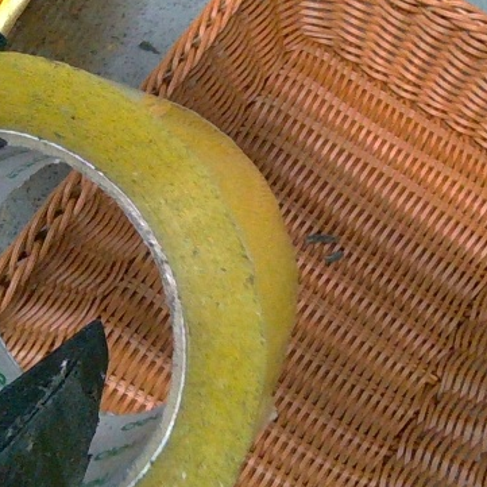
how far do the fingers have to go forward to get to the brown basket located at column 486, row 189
About 20.8 centimetres, forward only.
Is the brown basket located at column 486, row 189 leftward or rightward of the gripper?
Right!
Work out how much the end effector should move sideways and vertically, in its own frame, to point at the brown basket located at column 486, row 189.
Move 11.6 centimetres to the right and 7.6 centimetres down.
